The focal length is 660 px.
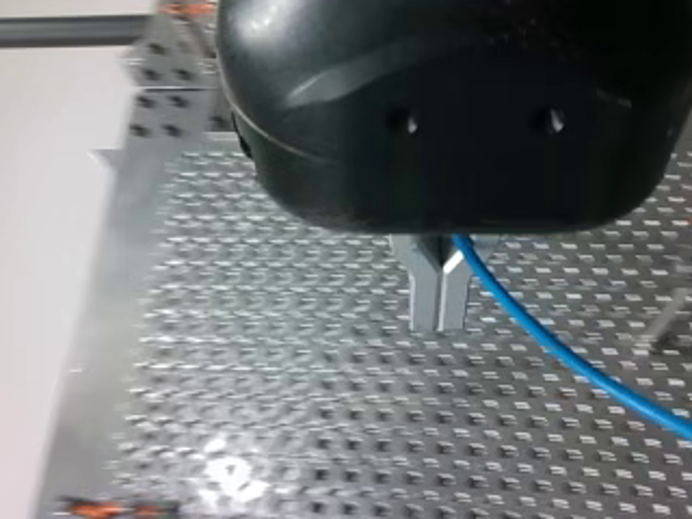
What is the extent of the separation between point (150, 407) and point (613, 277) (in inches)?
13.39

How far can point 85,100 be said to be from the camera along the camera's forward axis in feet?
2.020

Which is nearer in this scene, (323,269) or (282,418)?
(282,418)

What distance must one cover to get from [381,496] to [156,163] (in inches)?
12.92

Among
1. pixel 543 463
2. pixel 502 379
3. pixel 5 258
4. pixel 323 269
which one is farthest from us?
pixel 5 258

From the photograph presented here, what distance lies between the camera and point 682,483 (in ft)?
1.285

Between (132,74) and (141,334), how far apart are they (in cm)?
25.5

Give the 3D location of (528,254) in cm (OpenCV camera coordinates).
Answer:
(13.5, -0.4, 47.7)

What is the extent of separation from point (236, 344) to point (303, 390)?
0.061 metres

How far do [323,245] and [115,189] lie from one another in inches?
7.27

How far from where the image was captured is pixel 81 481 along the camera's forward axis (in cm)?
45.5

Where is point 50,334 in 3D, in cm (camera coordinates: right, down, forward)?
(-22.3, 5.7, 51.3)

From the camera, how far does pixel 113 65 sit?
0.631m

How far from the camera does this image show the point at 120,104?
0.605 m

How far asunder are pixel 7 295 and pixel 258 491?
26.3 cm

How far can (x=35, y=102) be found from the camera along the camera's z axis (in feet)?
2.056

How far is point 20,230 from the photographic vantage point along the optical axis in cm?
55.9

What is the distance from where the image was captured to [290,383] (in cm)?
46.0

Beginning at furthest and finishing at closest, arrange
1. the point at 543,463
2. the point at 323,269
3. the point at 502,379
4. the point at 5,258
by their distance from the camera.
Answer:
1. the point at 5,258
2. the point at 323,269
3. the point at 502,379
4. the point at 543,463

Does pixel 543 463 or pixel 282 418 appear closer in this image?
pixel 543 463

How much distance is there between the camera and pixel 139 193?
552 mm

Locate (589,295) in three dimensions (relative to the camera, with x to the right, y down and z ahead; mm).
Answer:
(172, 25, 455)

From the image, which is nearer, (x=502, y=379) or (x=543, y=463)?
(x=543, y=463)
